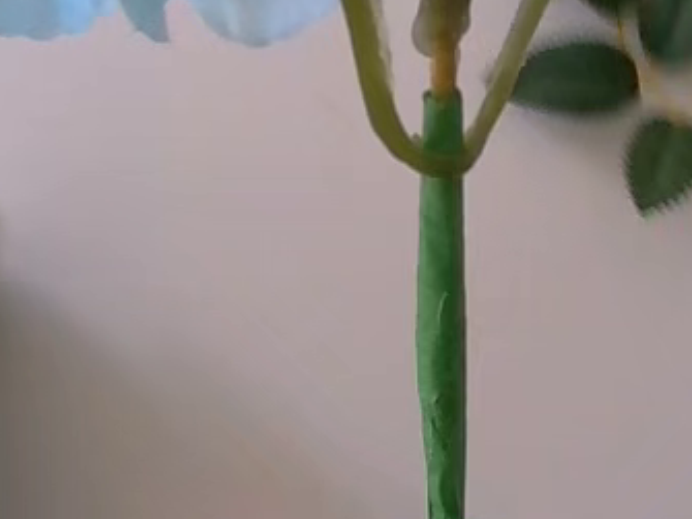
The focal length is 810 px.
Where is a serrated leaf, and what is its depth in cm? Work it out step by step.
Pixel: (659, 160)
Endpoints: (666, 118), (666, 205)
Apparent span = 205 − 118 = 87 px
Real span ≈ 3.4 cm
Depth = focal length × real span / apparent span = 810 × 3.4 / 87 = 31.7 cm
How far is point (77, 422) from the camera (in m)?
0.316
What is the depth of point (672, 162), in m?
0.318
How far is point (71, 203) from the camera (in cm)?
32.6
